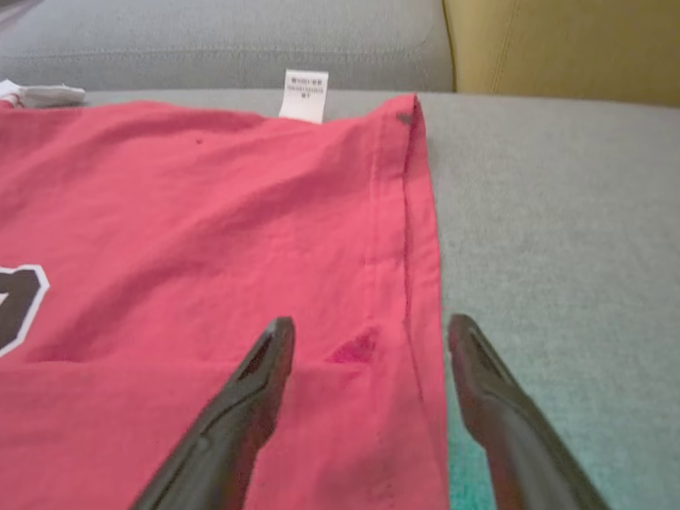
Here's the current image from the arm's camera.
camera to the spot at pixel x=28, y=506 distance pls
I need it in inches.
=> Around 4 in
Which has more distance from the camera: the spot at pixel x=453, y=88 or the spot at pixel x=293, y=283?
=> The spot at pixel x=453, y=88
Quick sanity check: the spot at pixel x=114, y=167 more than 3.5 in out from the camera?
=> Yes
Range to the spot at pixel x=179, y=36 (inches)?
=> Around 18 in
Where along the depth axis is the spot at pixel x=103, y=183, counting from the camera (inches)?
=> Around 8 in
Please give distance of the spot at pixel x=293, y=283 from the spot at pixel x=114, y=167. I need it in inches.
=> Around 5 in
